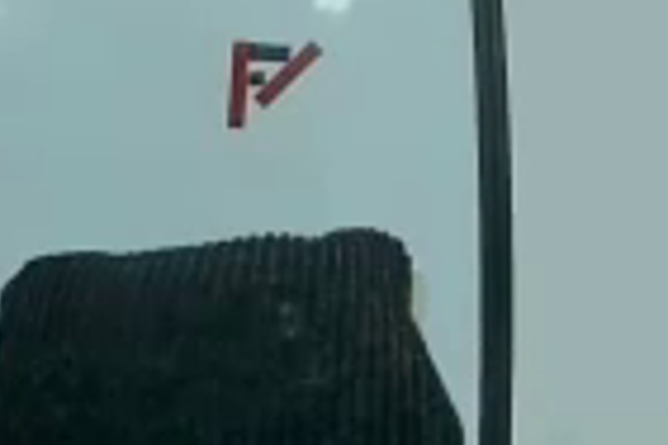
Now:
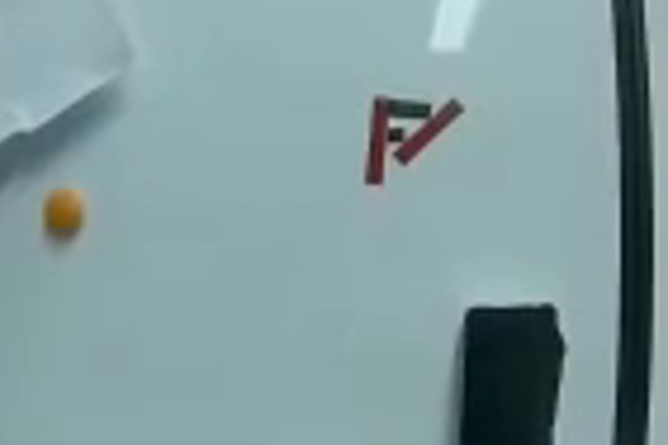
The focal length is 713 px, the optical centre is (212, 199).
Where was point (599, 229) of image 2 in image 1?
[457, 167]
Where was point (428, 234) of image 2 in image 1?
[289, 175]
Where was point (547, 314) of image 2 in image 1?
[390, 240]
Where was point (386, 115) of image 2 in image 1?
[246, 59]
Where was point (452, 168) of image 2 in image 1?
[312, 109]
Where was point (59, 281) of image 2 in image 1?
out of view
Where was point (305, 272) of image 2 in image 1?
[171, 217]
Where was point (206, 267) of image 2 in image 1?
[72, 217]
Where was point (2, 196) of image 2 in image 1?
out of view
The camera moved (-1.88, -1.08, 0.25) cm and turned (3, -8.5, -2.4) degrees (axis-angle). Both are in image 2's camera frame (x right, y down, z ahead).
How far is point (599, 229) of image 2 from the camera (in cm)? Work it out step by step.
Match in image 1: (457, 167)
Lens distortion: too large to triangulate
Depth ≈ 40.4 cm
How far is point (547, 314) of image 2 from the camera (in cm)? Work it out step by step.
Match in image 1: (390, 240)
Lens distortion: too large to triangulate
Depth ≈ 39.0 cm
